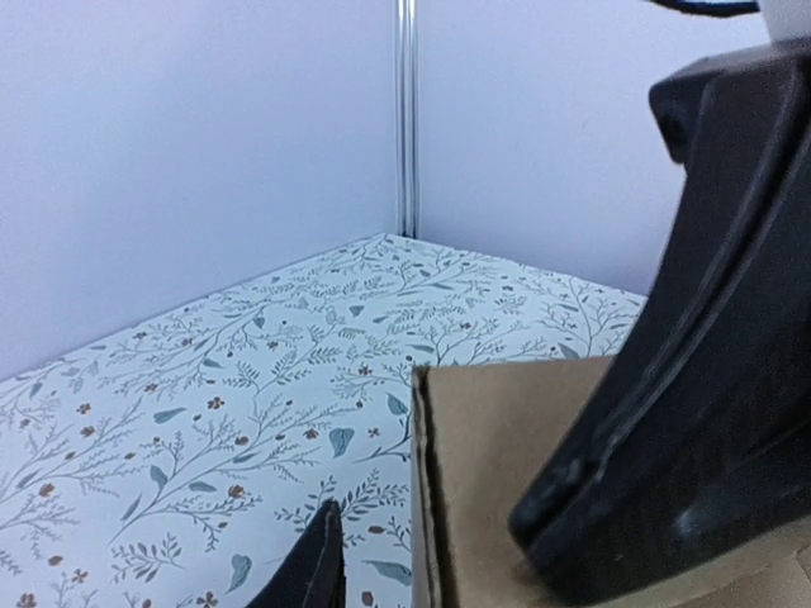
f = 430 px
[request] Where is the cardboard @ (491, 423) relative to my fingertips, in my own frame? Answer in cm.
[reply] 1.6 cm right, 3.2 cm up and 0.1 cm back to get there.
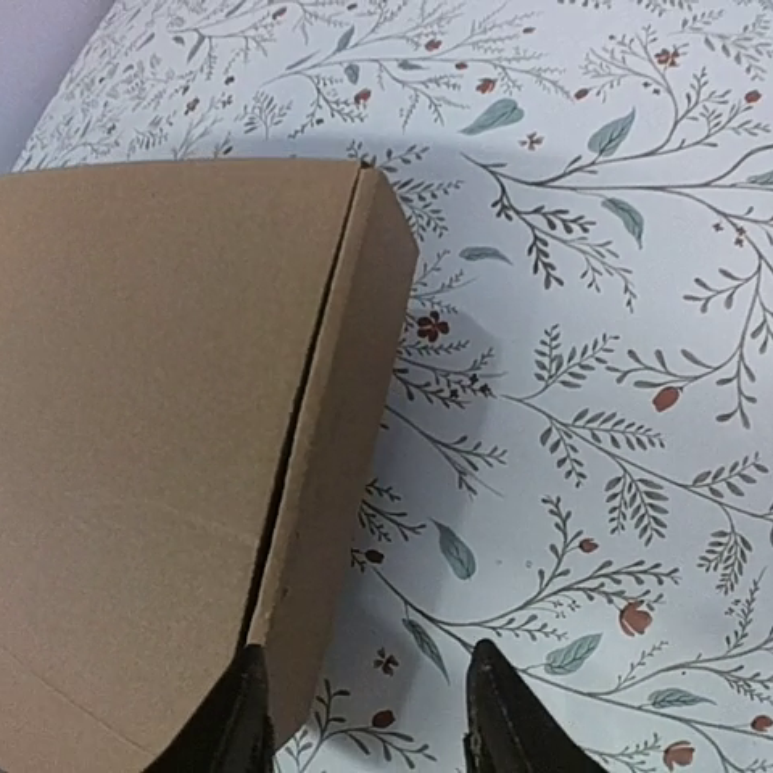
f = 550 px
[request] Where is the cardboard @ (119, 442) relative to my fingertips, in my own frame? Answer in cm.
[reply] 7.1 cm left, 0.8 cm up and 6.7 cm forward to get there.
